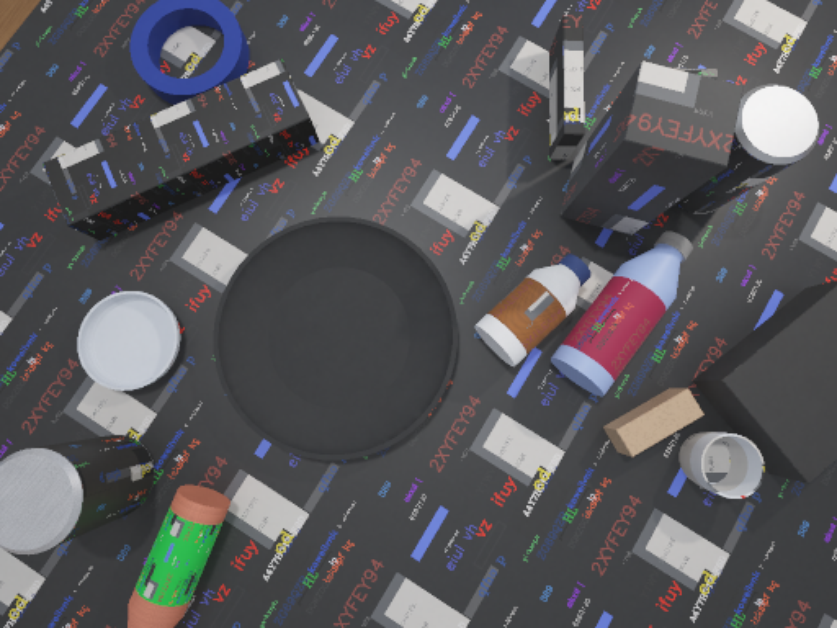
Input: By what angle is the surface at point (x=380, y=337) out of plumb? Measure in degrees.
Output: 90°
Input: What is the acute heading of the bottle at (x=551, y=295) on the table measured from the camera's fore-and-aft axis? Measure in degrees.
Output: 47°
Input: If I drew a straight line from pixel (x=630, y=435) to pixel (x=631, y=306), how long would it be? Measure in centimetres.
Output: 11 centimeters
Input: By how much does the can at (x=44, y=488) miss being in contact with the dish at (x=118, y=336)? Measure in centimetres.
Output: 4 centimeters
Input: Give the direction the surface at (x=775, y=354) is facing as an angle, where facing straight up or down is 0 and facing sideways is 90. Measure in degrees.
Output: 0°
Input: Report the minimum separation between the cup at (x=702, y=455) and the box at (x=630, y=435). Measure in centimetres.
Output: 2 centimeters
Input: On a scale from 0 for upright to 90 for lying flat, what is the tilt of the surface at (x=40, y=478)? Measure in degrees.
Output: 90°
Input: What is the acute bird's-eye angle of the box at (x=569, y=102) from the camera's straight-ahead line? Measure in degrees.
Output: 2°
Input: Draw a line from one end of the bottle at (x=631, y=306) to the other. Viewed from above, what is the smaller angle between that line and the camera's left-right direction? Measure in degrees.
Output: 52°
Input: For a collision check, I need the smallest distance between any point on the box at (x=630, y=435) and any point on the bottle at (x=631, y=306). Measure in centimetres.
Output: 3 centimeters
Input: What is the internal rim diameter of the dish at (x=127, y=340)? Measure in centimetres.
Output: 9 centimeters
